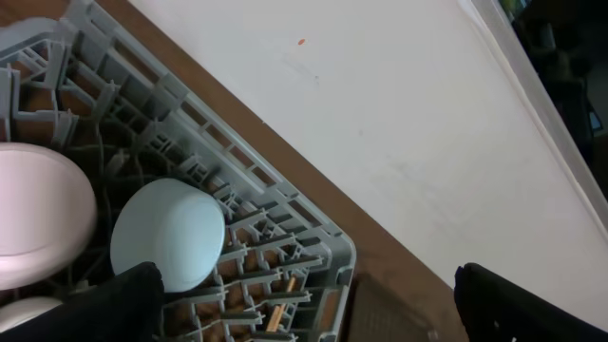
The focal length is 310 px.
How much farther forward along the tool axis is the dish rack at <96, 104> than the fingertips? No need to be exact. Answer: about 0.27 m
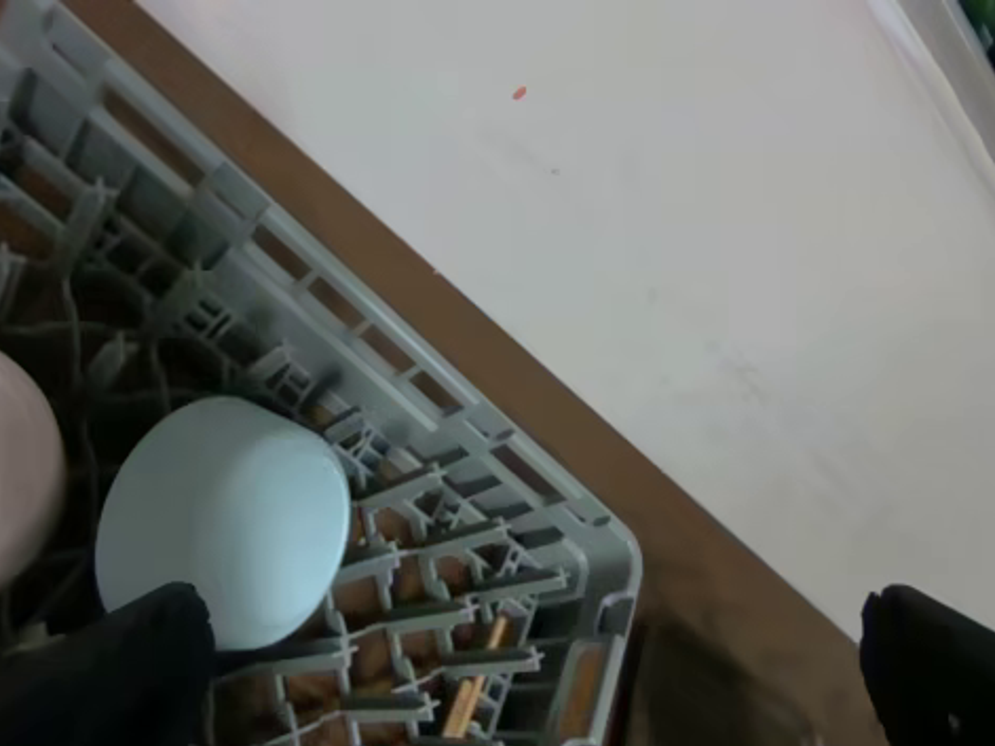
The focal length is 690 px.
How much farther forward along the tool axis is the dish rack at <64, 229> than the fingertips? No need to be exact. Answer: about 0.27 m
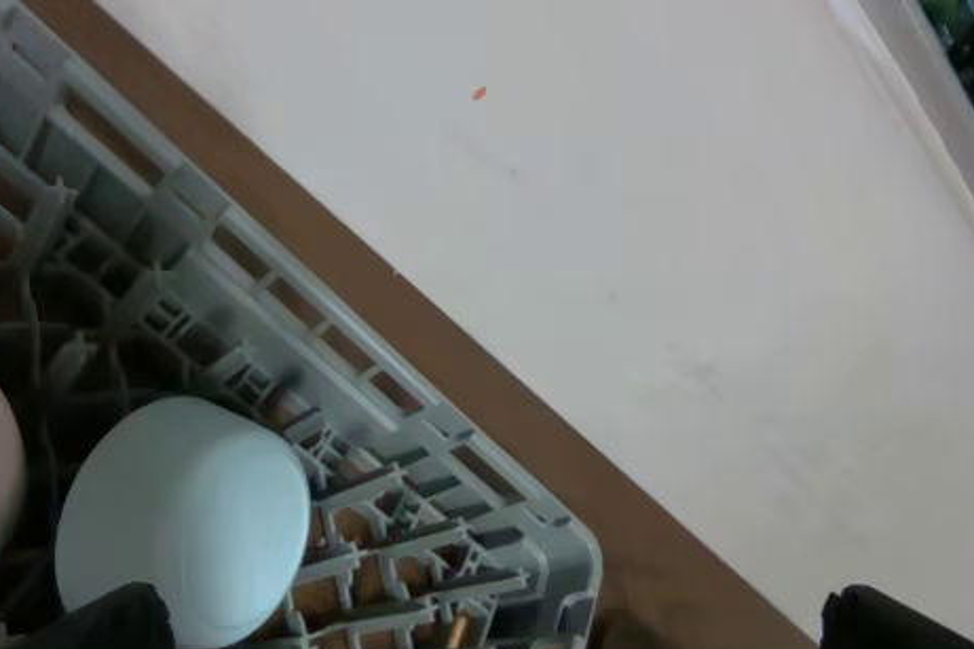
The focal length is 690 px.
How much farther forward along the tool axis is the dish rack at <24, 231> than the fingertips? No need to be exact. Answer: about 0.27 m
